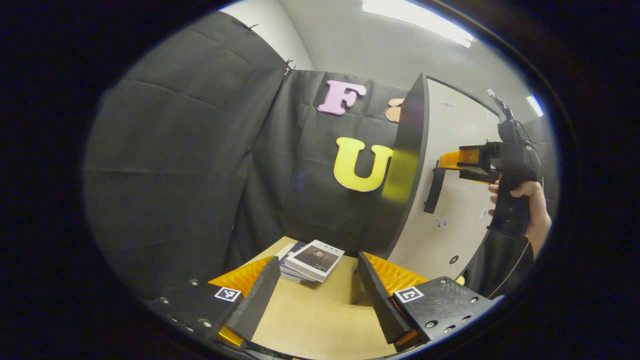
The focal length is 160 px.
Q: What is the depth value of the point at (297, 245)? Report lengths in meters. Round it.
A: 0.72
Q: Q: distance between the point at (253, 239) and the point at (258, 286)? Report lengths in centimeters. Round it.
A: 100
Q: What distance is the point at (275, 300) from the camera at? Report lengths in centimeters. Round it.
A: 40
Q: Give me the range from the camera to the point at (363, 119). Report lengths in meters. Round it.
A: 0.92
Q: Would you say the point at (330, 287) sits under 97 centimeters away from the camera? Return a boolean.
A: True
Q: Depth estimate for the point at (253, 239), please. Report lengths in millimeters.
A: 936
